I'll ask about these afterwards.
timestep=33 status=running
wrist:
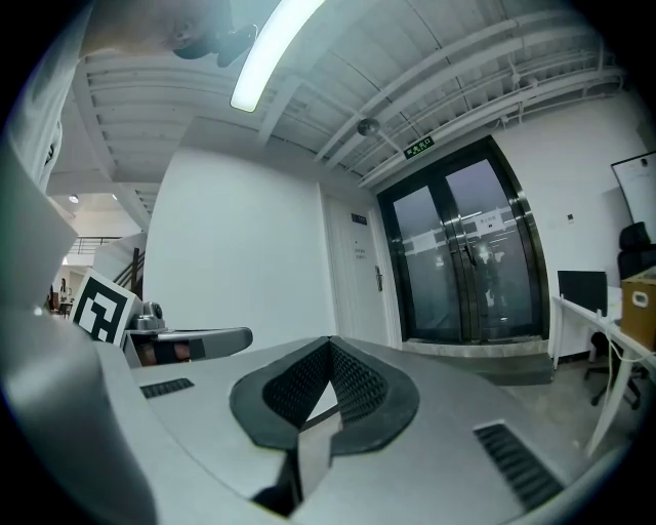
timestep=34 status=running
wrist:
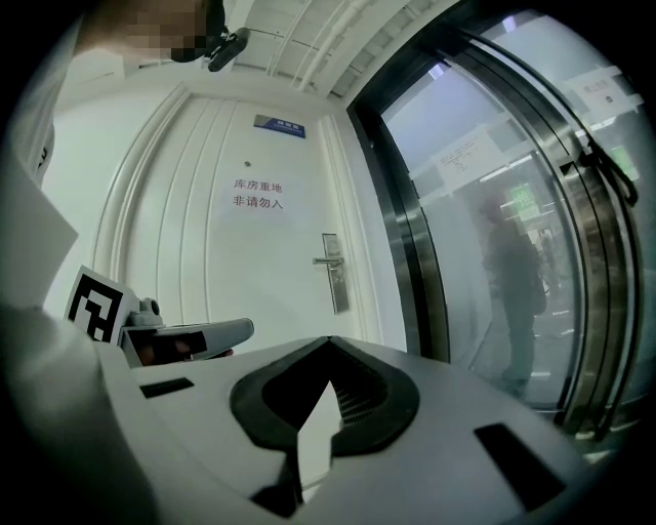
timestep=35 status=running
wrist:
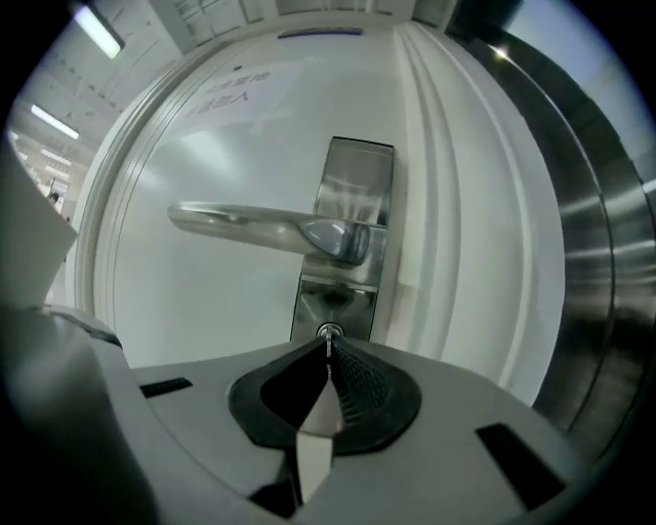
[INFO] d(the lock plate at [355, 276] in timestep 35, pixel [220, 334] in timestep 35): 0.15 meters
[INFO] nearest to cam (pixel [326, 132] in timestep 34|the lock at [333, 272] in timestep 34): The lock at [333, 272] in timestep 34
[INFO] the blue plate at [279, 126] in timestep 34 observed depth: 0.64 meters
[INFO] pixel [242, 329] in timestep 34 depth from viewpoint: 0.16 meters
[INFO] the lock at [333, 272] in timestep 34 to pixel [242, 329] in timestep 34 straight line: 0.47 meters
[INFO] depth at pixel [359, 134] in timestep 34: 0.91 meters
